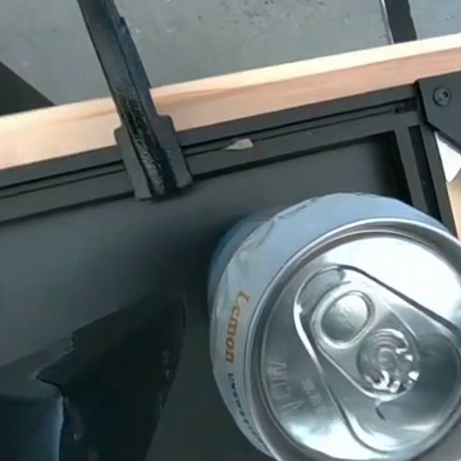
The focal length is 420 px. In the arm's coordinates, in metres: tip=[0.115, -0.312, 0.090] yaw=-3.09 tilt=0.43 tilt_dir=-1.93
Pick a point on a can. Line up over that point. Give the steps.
Can: pixel (363, 343)
Going straight down, the gripper lands at: (331, 302)
Error right in the image ≈ -0.001 m
Error up in the image ≈ -0.004 m
Image right, in the arm's axes = (cos(yaw), sin(yaw)) = (cos(-3.09), sin(-3.09)) = (-0.999, -0.052)
Image up, in the arm's axes = (-sin(yaw), cos(yaw)) = (0.052, -0.999)
Move = error right · image right + error up · image up = -0.001 · (-0.999, -0.052) + (-0.004) · (0.052, -0.999) = (0.001, 0.004) m
New position = tip + move = (0.115, -0.312) + (0.001, 0.004) = (0.116, -0.308) m
Length of the move = √(0.001² + 0.004²) = 0.004 m
Lined up to begin with (within 0.02 m)? 0.004 < 0.02, so yes
